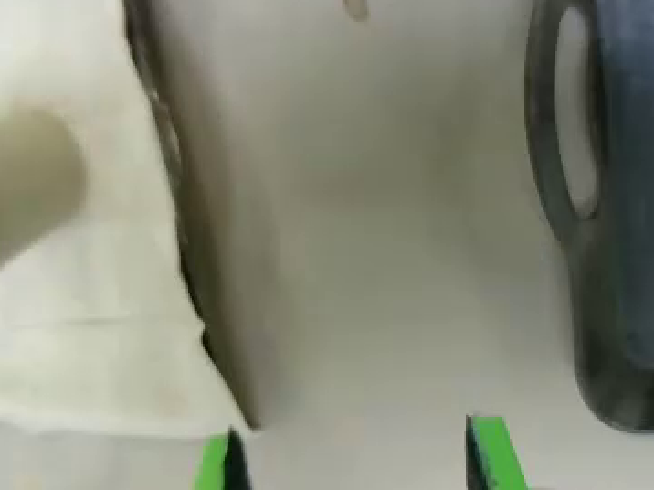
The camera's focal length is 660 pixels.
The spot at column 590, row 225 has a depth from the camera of 25.5 cm.
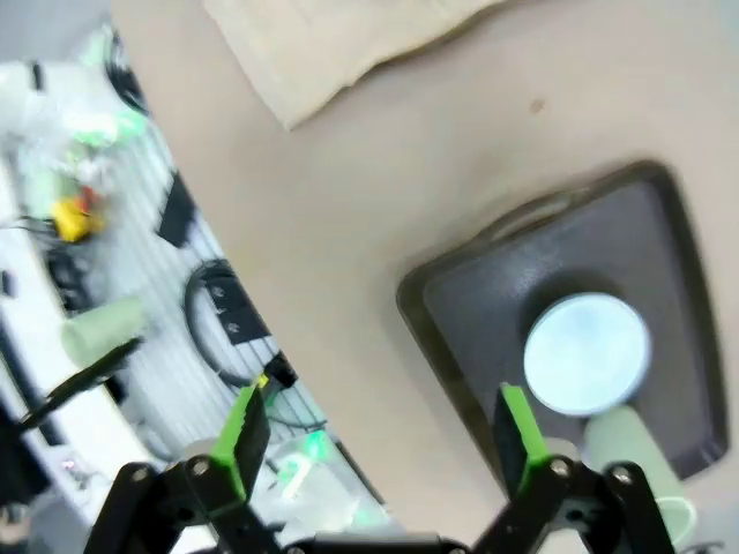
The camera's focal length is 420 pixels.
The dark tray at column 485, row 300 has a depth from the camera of 39.2 cm.
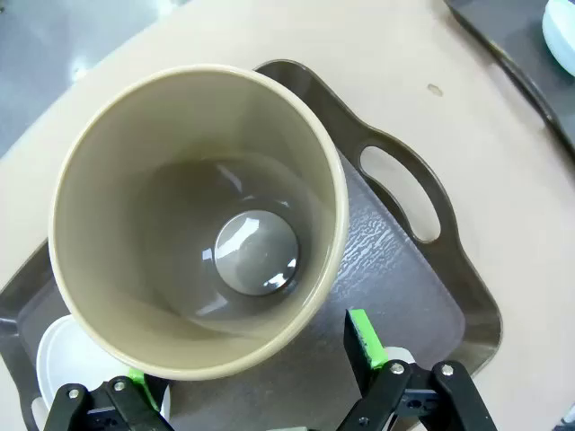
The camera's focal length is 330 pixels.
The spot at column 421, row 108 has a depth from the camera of 25.3 cm.
